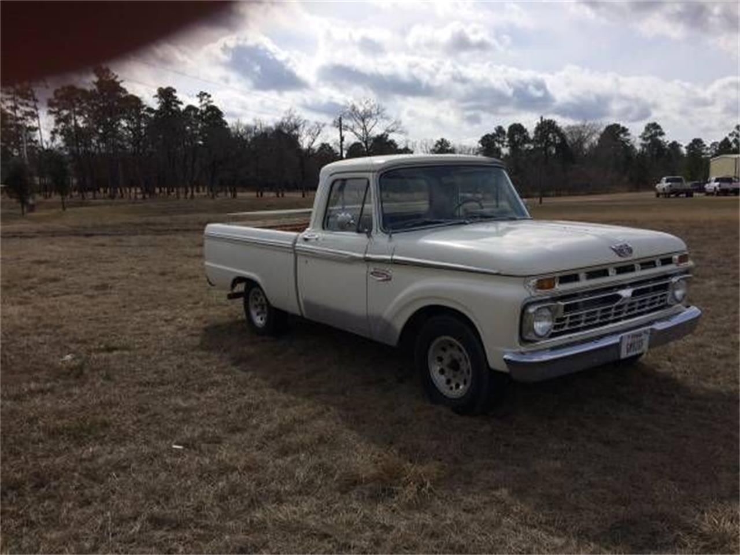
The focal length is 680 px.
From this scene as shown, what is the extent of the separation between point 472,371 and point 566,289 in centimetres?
85

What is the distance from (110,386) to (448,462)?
3.06 m

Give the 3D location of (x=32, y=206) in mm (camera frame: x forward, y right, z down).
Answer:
(46938, -23392, -4902)

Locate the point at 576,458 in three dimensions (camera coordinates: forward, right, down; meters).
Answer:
(4.19, 1.27, 1.12)

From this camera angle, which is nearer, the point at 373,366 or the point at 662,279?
the point at 662,279

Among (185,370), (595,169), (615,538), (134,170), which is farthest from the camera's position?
(134,170)

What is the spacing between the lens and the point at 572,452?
428cm

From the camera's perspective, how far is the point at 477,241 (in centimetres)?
471

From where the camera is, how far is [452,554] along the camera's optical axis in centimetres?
315

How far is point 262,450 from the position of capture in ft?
14.2

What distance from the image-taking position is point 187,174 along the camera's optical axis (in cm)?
7606

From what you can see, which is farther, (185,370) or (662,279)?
(185,370)

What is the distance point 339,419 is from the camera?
489cm

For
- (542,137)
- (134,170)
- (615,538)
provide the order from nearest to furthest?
(615,538), (542,137), (134,170)

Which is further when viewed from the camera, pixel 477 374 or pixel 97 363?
pixel 97 363

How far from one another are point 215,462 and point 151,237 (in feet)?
59.1

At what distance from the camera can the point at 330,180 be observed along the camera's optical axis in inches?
244

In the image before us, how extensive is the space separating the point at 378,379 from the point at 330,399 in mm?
594

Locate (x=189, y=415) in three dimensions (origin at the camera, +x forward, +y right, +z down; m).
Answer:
(4.97, -1.32, 1.01)

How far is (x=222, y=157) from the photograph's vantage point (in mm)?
72875

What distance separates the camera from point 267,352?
6.65m

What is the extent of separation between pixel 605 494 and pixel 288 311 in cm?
365

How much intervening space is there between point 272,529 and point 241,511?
26 cm
